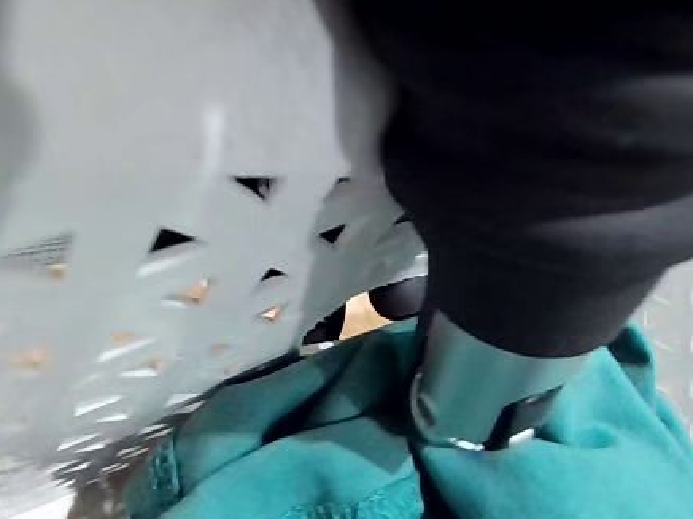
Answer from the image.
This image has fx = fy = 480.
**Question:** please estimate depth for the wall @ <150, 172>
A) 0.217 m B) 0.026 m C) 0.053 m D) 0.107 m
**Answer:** C

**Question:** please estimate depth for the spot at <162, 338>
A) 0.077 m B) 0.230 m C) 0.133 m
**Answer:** A

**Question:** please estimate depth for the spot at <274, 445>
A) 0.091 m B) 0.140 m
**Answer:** A

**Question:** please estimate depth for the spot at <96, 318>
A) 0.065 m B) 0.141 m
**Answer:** A

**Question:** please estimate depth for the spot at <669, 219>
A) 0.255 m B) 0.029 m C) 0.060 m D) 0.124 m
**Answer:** C

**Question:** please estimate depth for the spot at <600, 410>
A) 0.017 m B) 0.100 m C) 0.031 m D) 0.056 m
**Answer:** B

